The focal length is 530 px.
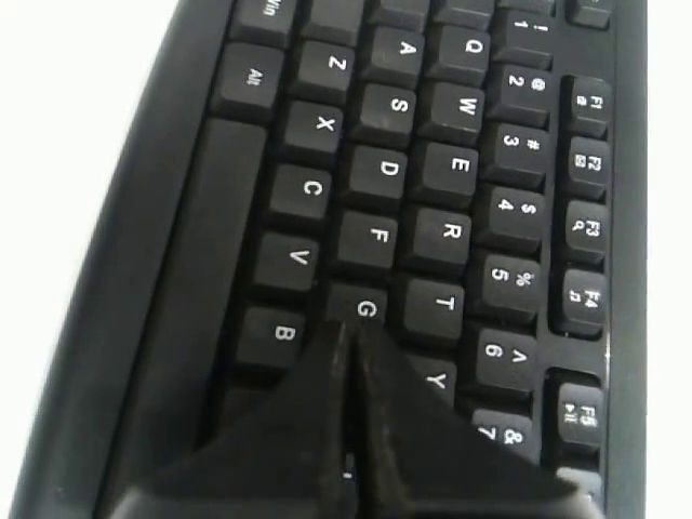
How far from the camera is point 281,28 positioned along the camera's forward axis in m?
0.149

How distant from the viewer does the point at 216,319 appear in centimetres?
12.6

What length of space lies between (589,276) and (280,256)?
7.9 centimetres

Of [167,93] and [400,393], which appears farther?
[167,93]

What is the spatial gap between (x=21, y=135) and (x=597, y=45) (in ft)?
0.552

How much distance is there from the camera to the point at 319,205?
136 millimetres

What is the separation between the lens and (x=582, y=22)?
0.529 feet

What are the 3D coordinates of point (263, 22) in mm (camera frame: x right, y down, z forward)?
(-23, -60, 150)

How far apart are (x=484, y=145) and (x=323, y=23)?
0.057 metres

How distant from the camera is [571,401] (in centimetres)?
12.8

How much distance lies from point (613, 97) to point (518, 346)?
0.263 ft

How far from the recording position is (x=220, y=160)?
0.452 feet

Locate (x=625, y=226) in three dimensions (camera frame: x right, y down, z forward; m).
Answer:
(0.075, -0.003, 0.145)

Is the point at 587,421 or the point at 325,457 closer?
the point at 325,457

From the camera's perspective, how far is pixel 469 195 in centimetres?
14.0

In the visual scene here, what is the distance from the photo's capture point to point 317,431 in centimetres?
7.0

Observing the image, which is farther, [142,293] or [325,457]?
[142,293]

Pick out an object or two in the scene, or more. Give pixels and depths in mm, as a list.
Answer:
- keyboard (388, 169): 141 mm
